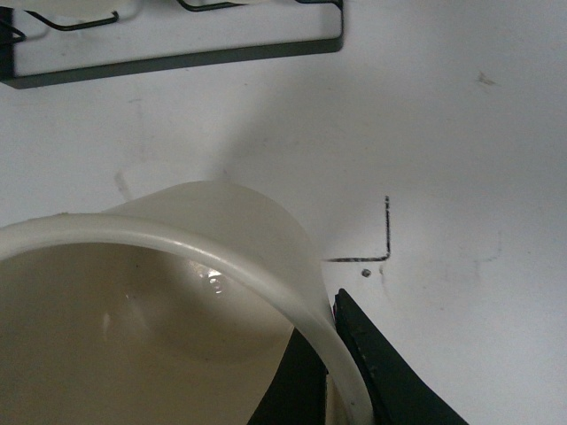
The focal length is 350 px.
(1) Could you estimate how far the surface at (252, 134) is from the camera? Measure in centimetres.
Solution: about 21.4 centimeters
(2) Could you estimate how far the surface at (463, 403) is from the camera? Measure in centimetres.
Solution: about 19.1 centimeters
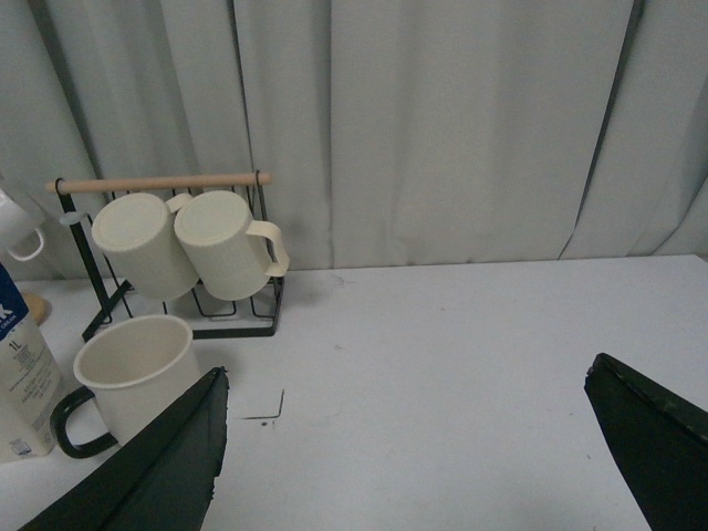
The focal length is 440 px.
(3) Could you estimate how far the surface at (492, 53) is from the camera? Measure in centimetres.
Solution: about 48.3 centimeters
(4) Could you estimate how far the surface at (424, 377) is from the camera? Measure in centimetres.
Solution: about 46.2 centimeters
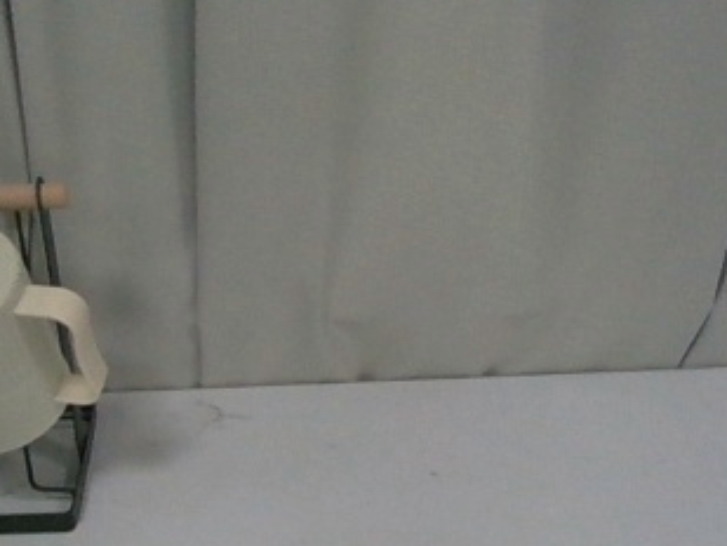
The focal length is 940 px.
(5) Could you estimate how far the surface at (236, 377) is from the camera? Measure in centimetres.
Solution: about 64.1 centimeters
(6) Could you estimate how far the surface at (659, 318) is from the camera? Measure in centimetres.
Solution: about 65.7 centimeters
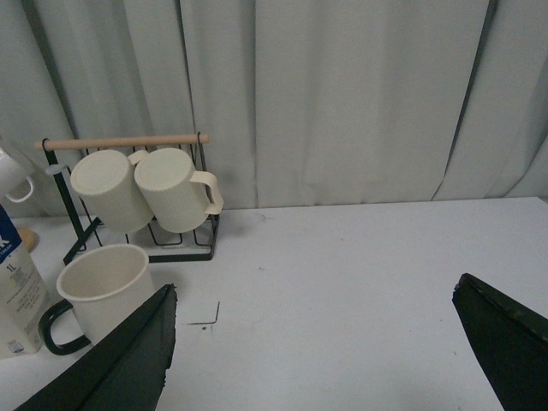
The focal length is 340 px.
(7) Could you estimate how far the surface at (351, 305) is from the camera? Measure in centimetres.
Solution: about 44.2 centimeters
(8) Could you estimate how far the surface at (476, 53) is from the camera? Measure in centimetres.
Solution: about 49.9 centimeters
